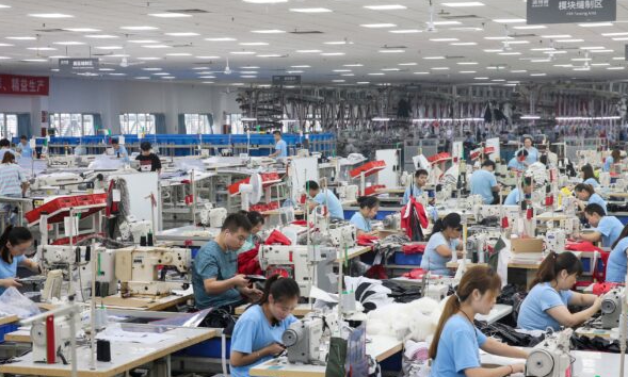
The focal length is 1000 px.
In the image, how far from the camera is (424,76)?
1211 inches

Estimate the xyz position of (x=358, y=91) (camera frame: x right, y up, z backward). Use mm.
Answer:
(1666, 3628, -37127)

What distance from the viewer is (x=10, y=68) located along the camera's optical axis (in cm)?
2613

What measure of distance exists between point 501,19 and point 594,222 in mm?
6284

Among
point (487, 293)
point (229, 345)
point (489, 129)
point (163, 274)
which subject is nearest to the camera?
point (487, 293)

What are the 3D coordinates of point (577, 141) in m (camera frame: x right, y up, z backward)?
(6.99, 1.26, -26.35)

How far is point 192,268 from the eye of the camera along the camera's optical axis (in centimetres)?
703

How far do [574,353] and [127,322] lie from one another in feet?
9.52

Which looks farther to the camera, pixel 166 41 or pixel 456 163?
pixel 166 41

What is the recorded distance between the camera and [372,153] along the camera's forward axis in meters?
29.9

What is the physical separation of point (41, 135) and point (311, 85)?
1016 cm

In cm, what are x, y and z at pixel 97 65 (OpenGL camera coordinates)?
(-430, 245, -1996)

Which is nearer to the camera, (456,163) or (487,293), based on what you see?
(487,293)

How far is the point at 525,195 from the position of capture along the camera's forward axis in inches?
490

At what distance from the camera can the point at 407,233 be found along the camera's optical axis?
33.7 ft

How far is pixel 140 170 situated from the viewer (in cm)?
1449

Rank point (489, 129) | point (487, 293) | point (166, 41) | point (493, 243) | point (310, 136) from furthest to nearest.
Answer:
point (489, 129) > point (310, 136) > point (166, 41) > point (493, 243) > point (487, 293)

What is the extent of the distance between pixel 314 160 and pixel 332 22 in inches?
90.8

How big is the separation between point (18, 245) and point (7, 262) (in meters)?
0.20

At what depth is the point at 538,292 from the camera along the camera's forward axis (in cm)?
602

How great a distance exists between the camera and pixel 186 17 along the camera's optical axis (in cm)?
1477

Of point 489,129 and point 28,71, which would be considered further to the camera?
point 489,129

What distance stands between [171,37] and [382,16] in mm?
4566
